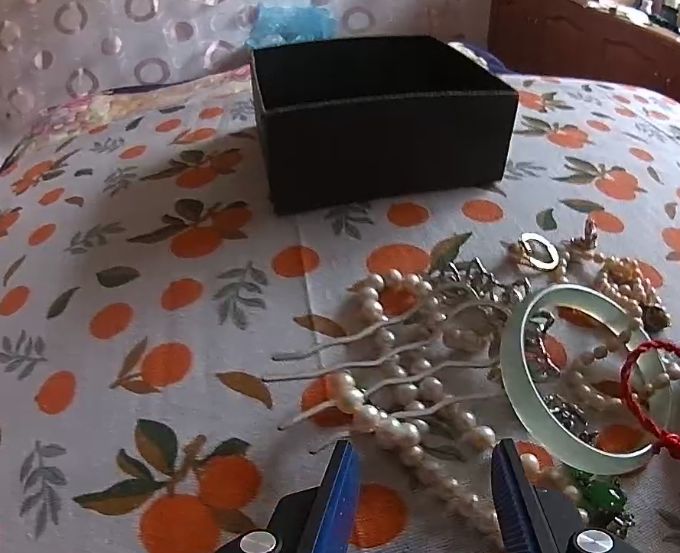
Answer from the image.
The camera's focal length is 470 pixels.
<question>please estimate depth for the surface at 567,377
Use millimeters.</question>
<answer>152</answer>
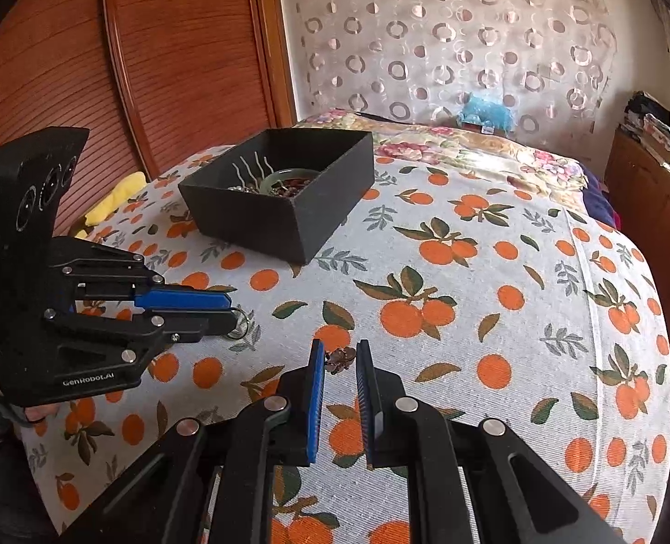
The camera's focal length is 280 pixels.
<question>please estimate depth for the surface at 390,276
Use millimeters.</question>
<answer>185</answer>
